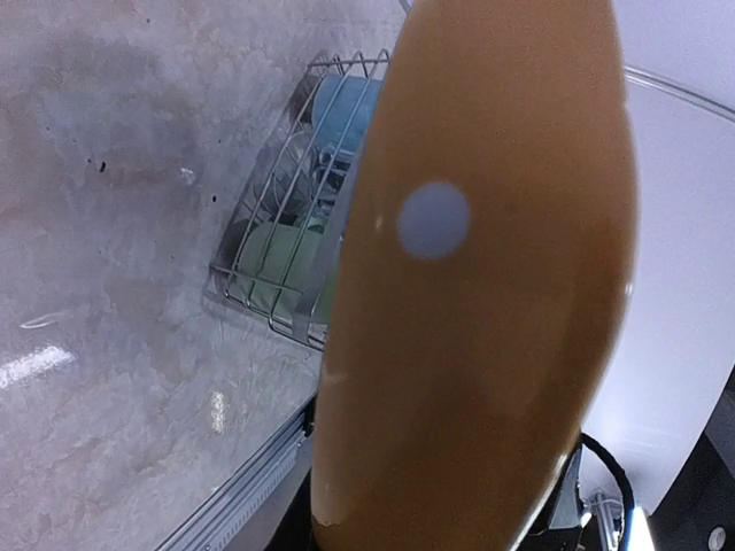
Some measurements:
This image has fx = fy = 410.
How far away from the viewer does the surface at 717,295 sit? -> The surface at 717,295 sits about 67.9 centimetres away.
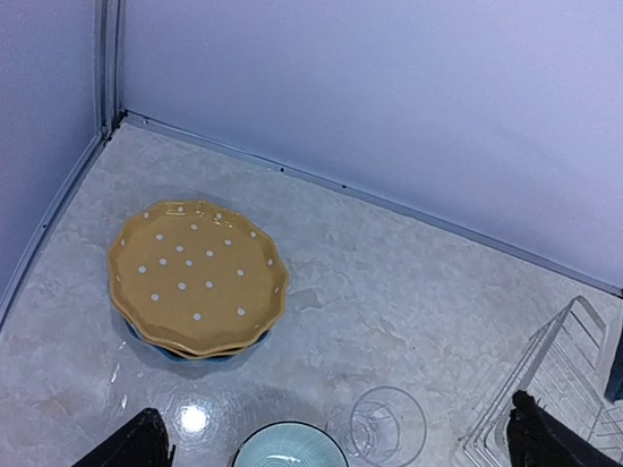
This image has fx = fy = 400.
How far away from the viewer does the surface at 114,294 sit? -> The surface at 114,294 sits about 35.0 centimetres away.
